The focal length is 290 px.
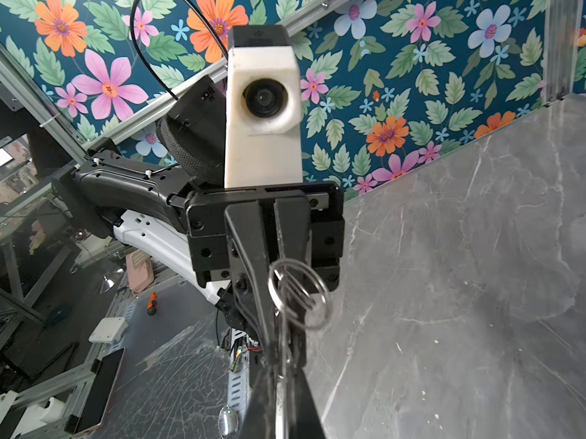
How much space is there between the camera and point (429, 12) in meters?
0.597

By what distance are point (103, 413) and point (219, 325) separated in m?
0.283

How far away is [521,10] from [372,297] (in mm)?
637

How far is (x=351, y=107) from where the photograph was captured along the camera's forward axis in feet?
2.238

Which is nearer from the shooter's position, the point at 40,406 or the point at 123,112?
the point at 123,112

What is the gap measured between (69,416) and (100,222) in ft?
1.592

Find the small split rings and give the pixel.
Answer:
[299,294]

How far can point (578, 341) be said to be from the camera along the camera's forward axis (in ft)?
1.179

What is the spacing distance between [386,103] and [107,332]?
0.884m

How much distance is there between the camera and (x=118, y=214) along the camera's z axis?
427mm

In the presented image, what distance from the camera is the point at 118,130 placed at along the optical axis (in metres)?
0.600

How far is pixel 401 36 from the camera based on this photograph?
24.23 inches

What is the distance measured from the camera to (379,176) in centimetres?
78.9

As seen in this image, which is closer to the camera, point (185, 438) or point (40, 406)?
point (185, 438)

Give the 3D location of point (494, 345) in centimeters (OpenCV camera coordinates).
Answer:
(26.3, 15.5, 39.3)

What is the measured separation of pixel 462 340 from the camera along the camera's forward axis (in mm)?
413

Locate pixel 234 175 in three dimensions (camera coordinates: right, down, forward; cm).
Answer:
(-3.4, -2.5, 16.9)

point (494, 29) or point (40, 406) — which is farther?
point (40, 406)
